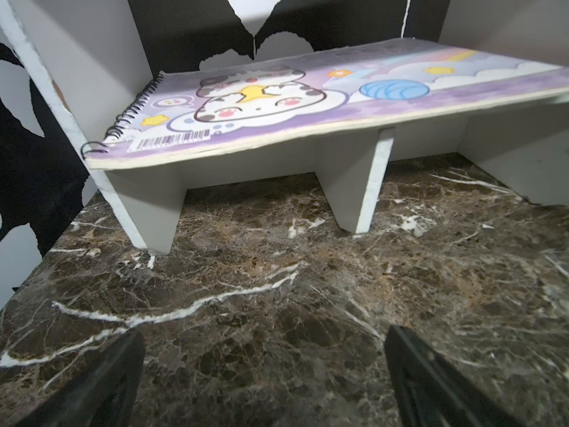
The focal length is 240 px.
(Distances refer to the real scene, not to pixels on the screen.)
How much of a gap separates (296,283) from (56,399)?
6.55 inches

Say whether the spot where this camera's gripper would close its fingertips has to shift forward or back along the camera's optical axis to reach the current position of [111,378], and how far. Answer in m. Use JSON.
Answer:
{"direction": "back", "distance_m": 0.024}

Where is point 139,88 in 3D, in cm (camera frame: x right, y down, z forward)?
(-13.7, -11.0, 20.8)

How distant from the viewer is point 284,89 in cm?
17.9

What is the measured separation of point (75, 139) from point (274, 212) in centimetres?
18.8

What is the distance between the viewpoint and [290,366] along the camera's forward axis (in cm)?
16.4

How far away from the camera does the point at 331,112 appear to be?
13.9cm

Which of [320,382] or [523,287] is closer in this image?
[320,382]

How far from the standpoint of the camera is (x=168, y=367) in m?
0.163

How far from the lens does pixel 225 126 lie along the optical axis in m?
0.137

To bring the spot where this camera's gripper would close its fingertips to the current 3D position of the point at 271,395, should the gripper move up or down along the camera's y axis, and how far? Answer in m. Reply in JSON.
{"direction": "down", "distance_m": 0.059}

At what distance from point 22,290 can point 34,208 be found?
5.14 inches

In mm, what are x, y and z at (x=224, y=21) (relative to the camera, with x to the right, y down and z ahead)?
(-94, -278, 353)

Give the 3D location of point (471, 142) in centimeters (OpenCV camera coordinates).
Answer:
(22.3, -8.1, 31.6)

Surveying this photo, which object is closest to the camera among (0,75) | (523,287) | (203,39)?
(523,287)

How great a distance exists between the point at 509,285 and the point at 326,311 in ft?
0.457

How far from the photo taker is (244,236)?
0.251 m

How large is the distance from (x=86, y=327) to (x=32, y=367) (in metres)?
0.039

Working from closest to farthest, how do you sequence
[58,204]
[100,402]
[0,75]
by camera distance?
1. [100,402]
2. [0,75]
3. [58,204]

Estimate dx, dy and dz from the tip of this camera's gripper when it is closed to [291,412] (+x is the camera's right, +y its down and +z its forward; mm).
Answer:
(15, 63, 51)

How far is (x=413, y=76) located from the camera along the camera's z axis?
0.174 metres

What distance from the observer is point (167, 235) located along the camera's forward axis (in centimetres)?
23.9

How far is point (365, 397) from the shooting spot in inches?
6.00

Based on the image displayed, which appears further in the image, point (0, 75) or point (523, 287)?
point (0, 75)

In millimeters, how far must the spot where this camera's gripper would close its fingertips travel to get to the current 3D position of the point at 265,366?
84

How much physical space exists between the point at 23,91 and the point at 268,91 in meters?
0.353
